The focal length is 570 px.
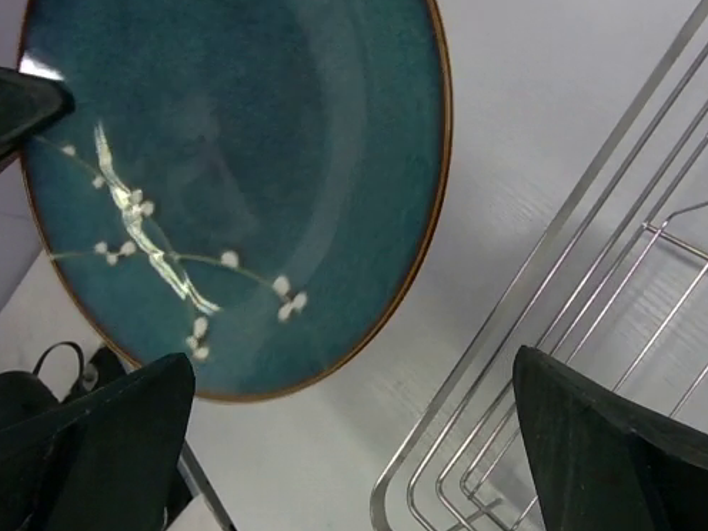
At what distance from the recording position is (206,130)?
9.35 inches

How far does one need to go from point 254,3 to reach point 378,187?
84 mm

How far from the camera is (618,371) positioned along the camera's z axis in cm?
32.9

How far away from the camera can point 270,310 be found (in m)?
0.22

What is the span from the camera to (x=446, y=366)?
38.9 cm

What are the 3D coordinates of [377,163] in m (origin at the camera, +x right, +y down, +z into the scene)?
(0.008, -0.034, 0.190)

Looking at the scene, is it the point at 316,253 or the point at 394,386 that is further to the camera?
the point at 394,386

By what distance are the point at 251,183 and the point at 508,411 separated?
0.23m

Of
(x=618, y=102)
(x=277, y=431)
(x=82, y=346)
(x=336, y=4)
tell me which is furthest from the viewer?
(x=82, y=346)

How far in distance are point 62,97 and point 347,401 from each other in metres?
0.27

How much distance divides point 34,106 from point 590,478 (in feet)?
0.90

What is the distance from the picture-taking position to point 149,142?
0.25m

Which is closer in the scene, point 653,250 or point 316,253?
point 316,253

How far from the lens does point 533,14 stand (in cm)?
41.5

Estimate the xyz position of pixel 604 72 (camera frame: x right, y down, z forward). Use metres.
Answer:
(0.169, -0.130, 0.377)

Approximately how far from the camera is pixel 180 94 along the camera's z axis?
239 mm

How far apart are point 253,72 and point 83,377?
48.4 cm

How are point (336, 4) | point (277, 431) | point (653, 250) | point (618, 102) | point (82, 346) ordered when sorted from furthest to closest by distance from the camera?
1. point (82, 346)
2. point (277, 431)
3. point (618, 102)
4. point (653, 250)
5. point (336, 4)

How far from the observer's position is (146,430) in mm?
117

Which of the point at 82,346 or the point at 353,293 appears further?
the point at 82,346

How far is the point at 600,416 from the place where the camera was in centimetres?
9.2

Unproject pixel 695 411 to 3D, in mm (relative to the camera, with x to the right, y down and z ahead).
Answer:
(191, 82, 303)

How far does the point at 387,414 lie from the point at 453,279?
10.9 centimetres
